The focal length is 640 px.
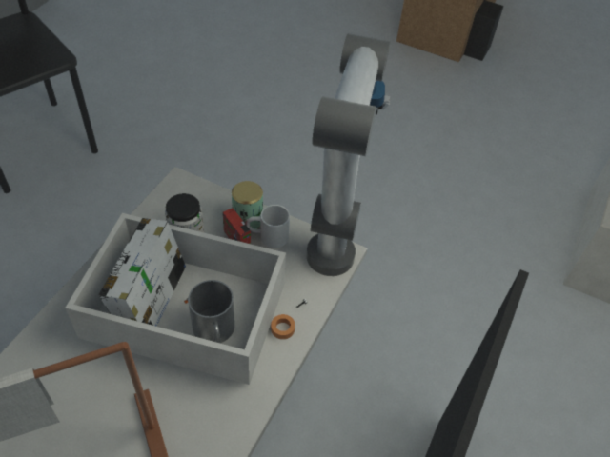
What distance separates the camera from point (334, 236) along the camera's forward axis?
140.6 centimetres

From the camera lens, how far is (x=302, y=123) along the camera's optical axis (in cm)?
288.7

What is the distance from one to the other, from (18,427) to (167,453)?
29.0cm

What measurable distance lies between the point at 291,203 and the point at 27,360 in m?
1.409

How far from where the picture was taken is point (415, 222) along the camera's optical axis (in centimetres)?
254.7

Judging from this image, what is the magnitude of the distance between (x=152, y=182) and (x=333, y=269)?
135.6 centimetres

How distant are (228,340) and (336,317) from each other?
3.019 feet

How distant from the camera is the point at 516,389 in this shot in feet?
6.911

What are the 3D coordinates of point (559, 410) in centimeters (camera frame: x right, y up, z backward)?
(82.0, -58.9, -206.7)

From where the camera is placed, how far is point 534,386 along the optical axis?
2119mm

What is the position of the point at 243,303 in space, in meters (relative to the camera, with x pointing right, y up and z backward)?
(-0.138, -0.167, -1.433)

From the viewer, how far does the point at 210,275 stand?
1.476m

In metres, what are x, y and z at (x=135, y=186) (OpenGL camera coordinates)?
(-0.684, 0.171, -2.591)

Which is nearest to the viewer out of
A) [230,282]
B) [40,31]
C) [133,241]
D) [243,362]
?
[243,362]

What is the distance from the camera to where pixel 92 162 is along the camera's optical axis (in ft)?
8.735

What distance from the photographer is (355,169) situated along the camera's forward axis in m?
1.209

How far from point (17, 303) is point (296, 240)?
1.196 meters

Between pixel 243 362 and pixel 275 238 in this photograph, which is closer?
pixel 243 362

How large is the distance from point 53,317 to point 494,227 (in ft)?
5.761

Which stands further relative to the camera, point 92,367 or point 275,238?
point 275,238

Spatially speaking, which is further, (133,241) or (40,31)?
(40,31)

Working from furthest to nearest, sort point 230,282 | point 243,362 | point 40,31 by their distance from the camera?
1. point 40,31
2. point 230,282
3. point 243,362

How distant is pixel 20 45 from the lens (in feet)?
7.843
